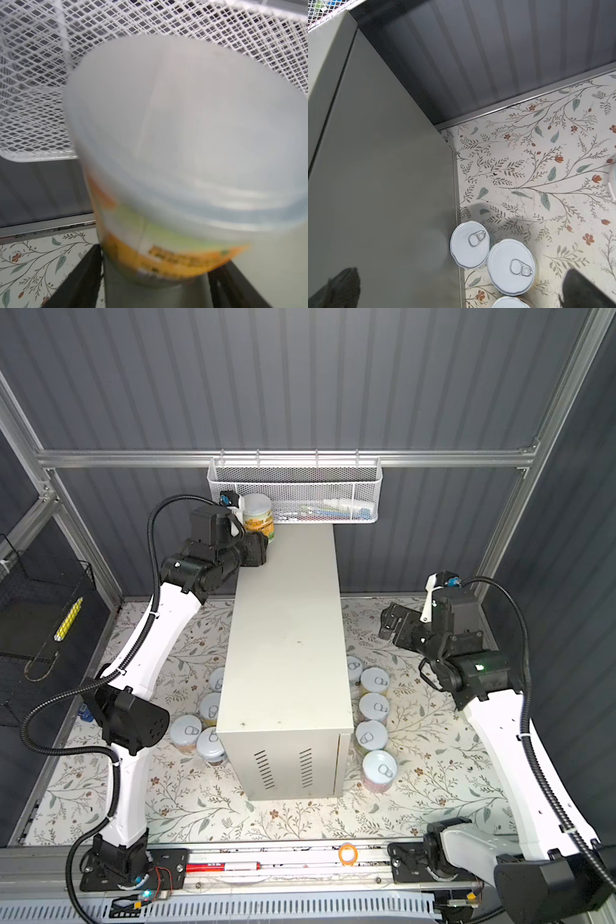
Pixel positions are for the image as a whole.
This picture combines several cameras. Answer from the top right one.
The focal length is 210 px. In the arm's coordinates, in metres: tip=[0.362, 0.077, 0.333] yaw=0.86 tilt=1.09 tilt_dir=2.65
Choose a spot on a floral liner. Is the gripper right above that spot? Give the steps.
Floral liner: pixel (576, 134)
Spot straight below the gripper: (533, 298)
Gap right in the image: about 0.142 m
Gap up in the image: about 0.274 m
Image right, in the arm's axes = (cos(yaw), sin(yaw)) = (cos(0.86), sin(0.86)) = (0.652, 0.758)
Image up, in the arm's axes = (-sin(yaw), cos(yaw)) = (-0.758, 0.652)
Move = gap right * image right + gap up * image up = 0.142 * (0.652, 0.758) + 0.274 * (-0.758, 0.652) = (-0.115, 0.286) m
Goal = tip + move = (0.362, 0.077) + (-0.115, 0.286) = (0.247, 0.363) m
Length of the move = sqrt((-0.115)^2 + 0.286^2) = 0.308 m
Lined up (within 0.02 m)? 0.308 >= 0.02, so no
